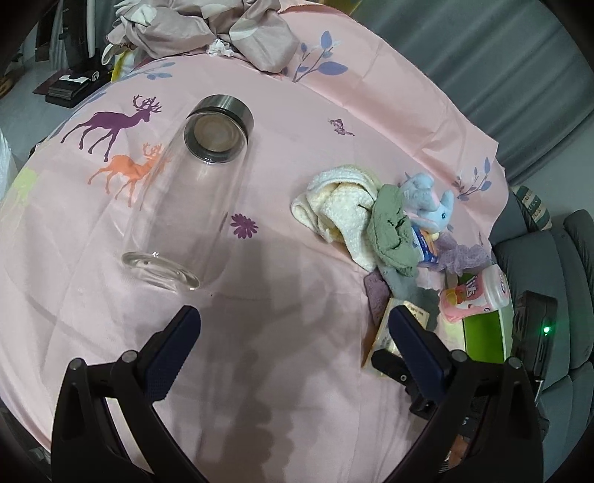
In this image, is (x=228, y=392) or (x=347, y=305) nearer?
(x=228, y=392)

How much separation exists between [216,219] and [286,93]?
0.287 meters

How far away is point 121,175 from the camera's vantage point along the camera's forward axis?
15.0 centimetres

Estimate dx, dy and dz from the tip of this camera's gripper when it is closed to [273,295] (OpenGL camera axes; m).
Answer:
(-0.020, -0.008, -0.049)

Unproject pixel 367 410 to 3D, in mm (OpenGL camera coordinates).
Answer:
(66, -158, -166)

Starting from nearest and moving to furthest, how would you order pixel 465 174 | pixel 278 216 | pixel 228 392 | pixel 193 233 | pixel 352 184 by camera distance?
pixel 228 392 < pixel 193 233 < pixel 352 184 < pixel 278 216 < pixel 465 174

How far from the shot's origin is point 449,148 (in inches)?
19.75

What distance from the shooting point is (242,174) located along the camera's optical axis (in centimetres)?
21.9

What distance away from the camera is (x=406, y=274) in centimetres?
21.9

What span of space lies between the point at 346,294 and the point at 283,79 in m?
0.401

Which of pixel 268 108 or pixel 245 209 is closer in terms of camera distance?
pixel 245 209

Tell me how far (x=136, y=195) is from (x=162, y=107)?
13.3 cm

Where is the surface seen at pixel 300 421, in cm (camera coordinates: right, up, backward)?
(0.2, -14.0, -13.9)

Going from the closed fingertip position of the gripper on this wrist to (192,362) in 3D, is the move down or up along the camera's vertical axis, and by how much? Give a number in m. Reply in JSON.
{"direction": "down", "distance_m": 0.046}

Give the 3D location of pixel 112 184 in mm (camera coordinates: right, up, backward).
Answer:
(-159, 50, -143)

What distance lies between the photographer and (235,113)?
0.168 metres

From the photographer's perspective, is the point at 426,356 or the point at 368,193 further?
the point at 368,193

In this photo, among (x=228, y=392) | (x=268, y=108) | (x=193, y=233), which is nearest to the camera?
(x=228, y=392)

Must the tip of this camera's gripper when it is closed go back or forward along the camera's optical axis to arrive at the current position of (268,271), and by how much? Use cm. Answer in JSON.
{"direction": "forward", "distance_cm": 5.7}

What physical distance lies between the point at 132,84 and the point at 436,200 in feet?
1.490

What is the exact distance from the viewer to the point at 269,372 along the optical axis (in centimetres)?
15.0

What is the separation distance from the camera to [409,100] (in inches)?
16.91

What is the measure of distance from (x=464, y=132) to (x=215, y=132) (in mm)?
681

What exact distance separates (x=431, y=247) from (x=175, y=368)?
329mm

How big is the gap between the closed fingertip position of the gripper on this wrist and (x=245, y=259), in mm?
70

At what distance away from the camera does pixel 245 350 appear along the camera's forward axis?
0.150 meters

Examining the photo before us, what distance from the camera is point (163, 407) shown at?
101 mm
